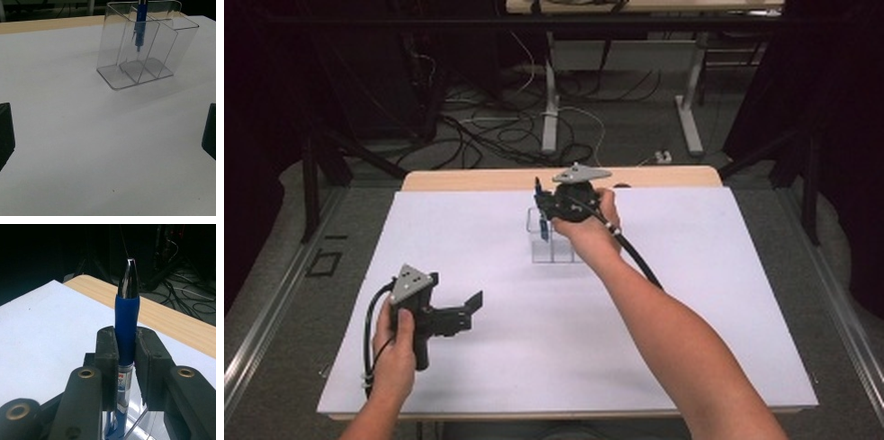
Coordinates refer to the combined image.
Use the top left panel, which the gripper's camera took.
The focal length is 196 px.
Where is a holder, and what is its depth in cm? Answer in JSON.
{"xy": [148, 42], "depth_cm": 25.0}
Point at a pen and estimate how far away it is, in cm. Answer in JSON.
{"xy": [139, 27], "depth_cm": 22.6}
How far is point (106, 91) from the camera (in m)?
0.284
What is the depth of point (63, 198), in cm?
17.3
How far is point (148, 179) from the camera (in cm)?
19.6
